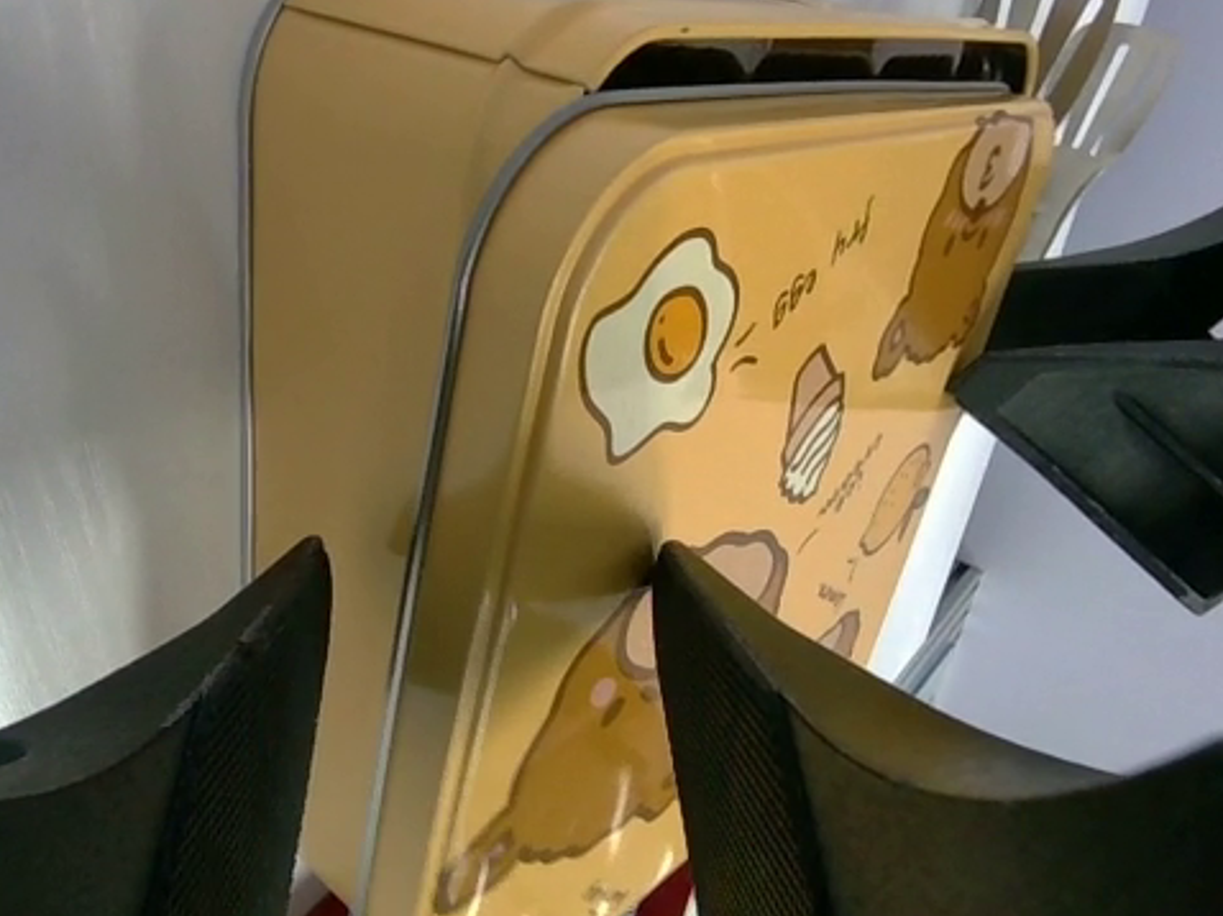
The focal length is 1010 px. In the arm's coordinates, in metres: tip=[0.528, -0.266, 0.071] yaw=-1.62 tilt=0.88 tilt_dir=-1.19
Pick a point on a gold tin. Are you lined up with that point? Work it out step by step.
Gold tin: at (574, 323)
Where the gripper would land if lowered straight down: (489, 560)
Error right in the image ≈ -0.008 m, after correcting for the viewing angle (in raw pixels, the point is right of the landing spot)
Error up in the image ≈ 0.049 m
Image right, in the arm's axes = (cos(yaw), sin(yaw)) = (cos(-1.62), sin(-1.62)) = (-0.049, -0.999)
Image up, in the arm's axes = (-sin(yaw), cos(yaw)) = (0.999, -0.049)
Move = error right × image right + error up × image up = -0.008 × (-0.049, -0.999) + 0.049 × (0.999, -0.049) = (0.049, 0.006) m
Target = tip + move = (0.528, -0.266) + (0.049, 0.006) = (0.577, -0.260) m
Length of the move = √(0.049² + 0.006²) = 0.049 m
Lined up (within 0.02 m)? 0.049 ≥ 0.02, so no
